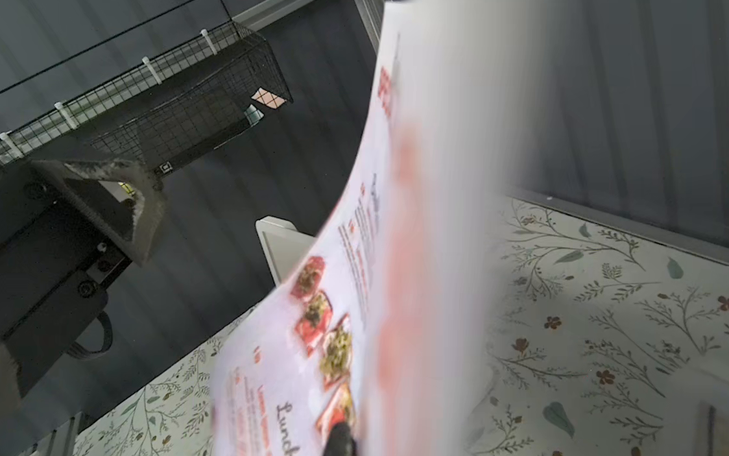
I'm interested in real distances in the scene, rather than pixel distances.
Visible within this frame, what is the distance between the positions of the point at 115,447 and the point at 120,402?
14.1 centimetres

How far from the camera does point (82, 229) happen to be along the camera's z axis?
0.663 ft

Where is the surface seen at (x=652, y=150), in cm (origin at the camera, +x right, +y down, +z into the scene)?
(31.5, -8.0, 47.3)

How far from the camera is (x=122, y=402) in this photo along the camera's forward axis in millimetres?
665

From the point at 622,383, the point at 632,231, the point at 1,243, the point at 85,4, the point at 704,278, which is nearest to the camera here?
the point at 1,243

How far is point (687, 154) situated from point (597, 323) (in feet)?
0.62

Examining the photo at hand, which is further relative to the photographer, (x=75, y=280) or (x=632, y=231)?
(x=632, y=231)

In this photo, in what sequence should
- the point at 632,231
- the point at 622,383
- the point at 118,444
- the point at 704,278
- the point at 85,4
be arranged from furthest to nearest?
the point at 118,444 → the point at 85,4 → the point at 632,231 → the point at 704,278 → the point at 622,383

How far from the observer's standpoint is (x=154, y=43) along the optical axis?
1.970 ft

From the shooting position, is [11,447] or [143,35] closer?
[143,35]

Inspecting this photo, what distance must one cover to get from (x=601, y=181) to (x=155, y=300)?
0.67 m

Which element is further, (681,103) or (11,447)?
(11,447)

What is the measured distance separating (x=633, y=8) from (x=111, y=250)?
0.47m

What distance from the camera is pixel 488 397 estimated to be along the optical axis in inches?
16.41

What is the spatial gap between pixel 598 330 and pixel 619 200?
204 mm

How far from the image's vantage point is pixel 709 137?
16.38 inches

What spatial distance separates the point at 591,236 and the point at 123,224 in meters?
0.49

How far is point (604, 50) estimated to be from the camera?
45.2cm

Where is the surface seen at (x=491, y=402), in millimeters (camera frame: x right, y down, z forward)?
(117, 148, 411)

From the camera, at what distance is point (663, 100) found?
1.417 feet

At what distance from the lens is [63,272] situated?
19.1cm

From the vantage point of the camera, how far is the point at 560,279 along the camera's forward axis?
490mm

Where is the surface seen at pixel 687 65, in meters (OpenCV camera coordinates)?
(0.298, -0.140, 0.395)
